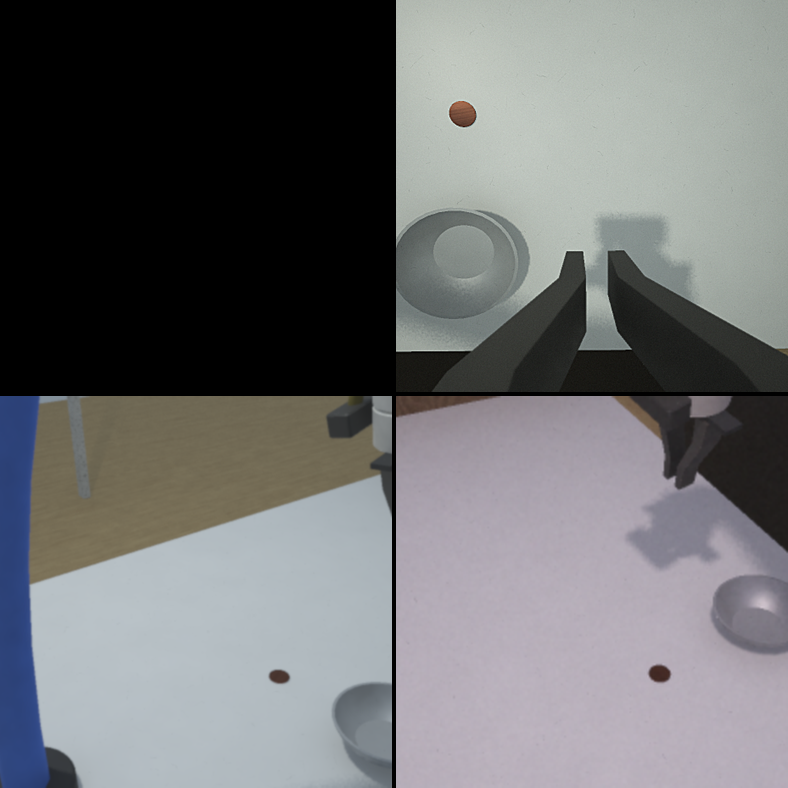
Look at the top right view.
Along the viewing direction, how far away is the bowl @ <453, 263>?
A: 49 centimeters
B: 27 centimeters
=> B
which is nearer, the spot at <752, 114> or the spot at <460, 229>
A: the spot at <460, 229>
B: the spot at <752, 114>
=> A
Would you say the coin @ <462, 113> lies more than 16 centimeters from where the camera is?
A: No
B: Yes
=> B
